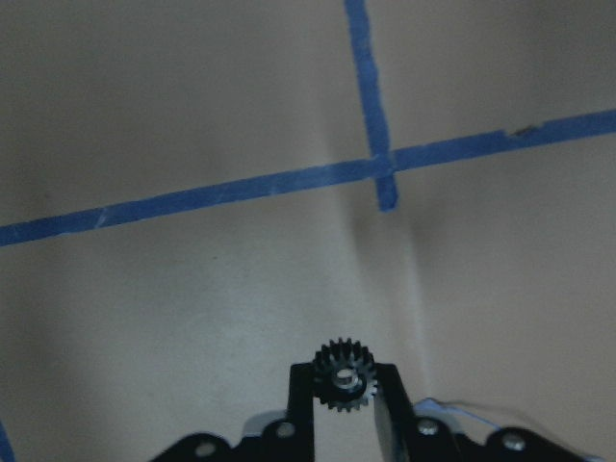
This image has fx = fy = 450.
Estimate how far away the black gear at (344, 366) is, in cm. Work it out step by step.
Physical span ≈ 2.2 cm
Opposite edges: (344, 342), (346, 409)
Span in pixels = √((346 − 344)² + (409 − 342)²) = 67 px
Distance = focal length × physical span / span in pixels = 450 × 2.2 / 67 = 14.8 cm
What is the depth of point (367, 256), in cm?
21.6
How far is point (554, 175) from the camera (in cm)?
20.1
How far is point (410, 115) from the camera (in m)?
0.199
